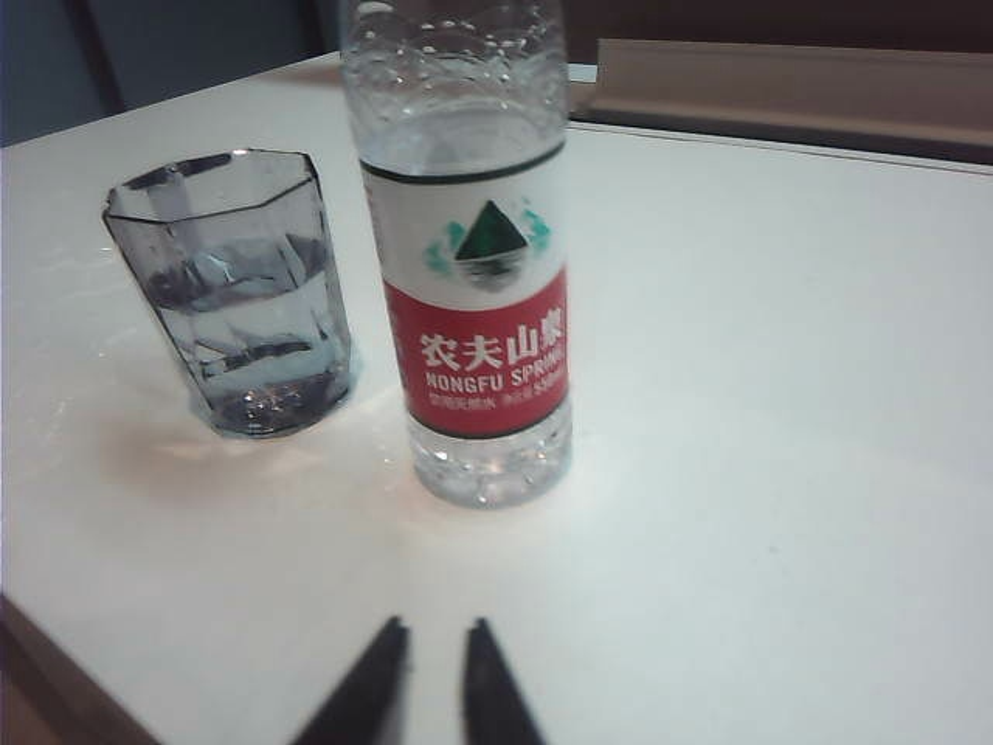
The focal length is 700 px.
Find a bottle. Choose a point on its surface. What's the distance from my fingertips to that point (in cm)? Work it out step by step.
Where the fingertips would meet: at (439, 645), depth ~ 9.6 cm
Bottle: at (456, 84), depth ~ 16.3 cm
Forward = object depth - fingertip depth = 16.3 - 9.6 = 6.7 cm
Right of the fingertips ~ -0.2 cm
Down from the fingertips ~ -10.3 cm
Total distance = sqrt(forward**2 + right**2 + down**2) = sqrt(6.7**2 + (-0.2)**2 + (-10.3)**2) = 12.3 cm
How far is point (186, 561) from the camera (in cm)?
25.0
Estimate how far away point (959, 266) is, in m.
0.377
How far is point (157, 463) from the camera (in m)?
0.297
